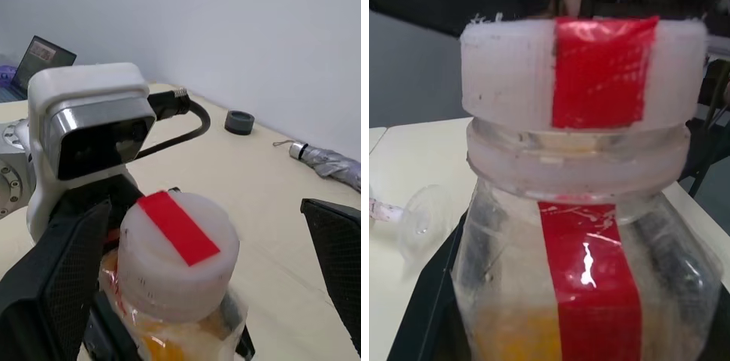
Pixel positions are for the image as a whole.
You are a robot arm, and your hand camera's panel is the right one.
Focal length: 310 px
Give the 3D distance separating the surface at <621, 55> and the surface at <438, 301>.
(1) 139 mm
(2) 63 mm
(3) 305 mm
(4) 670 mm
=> (2) 63 mm
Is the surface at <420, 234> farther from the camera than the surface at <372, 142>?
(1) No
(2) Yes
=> (1) No
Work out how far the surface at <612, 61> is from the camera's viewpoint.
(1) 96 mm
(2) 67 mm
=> (2) 67 mm
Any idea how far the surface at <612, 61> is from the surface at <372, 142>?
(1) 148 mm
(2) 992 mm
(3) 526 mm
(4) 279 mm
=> (3) 526 mm
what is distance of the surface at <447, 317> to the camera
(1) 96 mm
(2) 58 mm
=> (2) 58 mm
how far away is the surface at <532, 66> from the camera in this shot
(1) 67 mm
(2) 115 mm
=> (1) 67 mm
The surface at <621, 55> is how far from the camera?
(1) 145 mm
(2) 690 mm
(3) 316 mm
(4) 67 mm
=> (4) 67 mm
